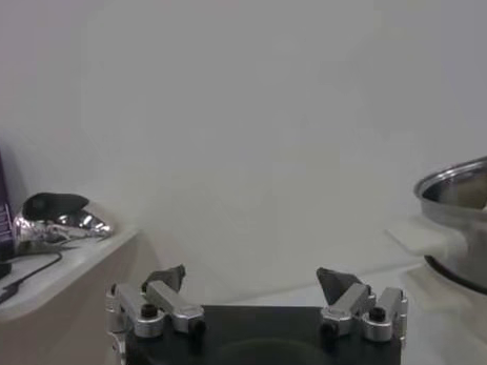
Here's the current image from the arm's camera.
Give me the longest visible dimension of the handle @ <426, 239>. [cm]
7.2 cm
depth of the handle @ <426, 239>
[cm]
31.1 cm
